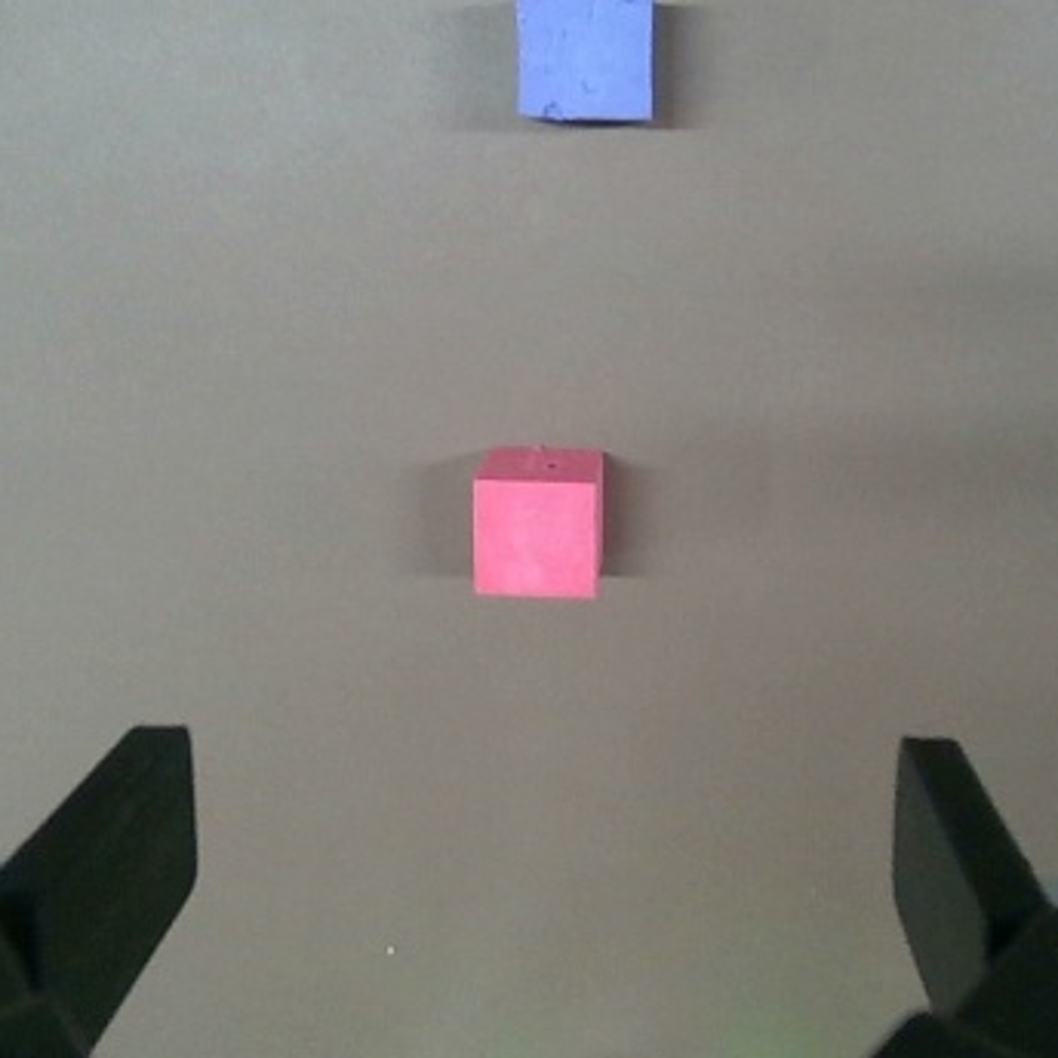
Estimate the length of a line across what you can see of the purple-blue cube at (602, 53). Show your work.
Actual span: about 5.8 cm
Endpoints: (521, 53), (650, 53)
Span in the image = 650 - 521 = 129 px
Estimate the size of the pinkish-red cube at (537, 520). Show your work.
Actual span: about 7.5 cm
Endpoints: (535, 594), (541, 446)
Span in the image = sqrt((541 - 535)^2 + (594 - 446)^2) = 148 px
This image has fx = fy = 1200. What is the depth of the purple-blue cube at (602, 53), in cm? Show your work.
Distance = focal length * actual span / span in the image = 1200 * 5.8 / 129 = 54.0 cm
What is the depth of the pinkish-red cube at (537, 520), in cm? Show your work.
Distance = focal length * actual span / span in the image = 1200 * 7.5 / 148 = 60.8 cm
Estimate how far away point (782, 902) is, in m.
0.672
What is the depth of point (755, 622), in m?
0.642
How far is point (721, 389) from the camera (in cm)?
62.1
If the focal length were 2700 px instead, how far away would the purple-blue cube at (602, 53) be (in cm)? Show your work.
Distance = focal length * actual span / span in the image = 2700 * 5.8 / 129 = 121.4 cm
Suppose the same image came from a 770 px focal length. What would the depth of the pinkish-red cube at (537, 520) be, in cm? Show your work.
Distance = focal length * actual span / span in the image = 770 * 7.5 / 148 = 39.0 cm
